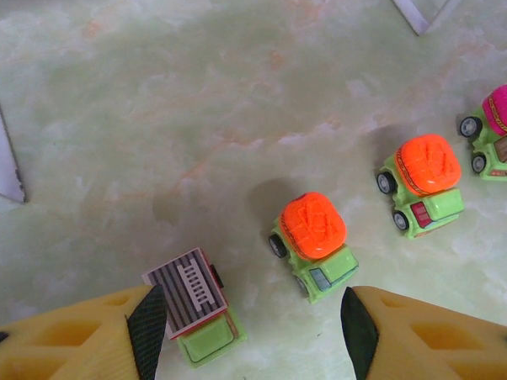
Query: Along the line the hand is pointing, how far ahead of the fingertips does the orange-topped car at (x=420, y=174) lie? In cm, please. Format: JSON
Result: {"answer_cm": 8}
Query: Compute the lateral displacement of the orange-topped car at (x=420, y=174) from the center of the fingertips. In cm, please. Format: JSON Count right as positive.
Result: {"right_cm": 8}
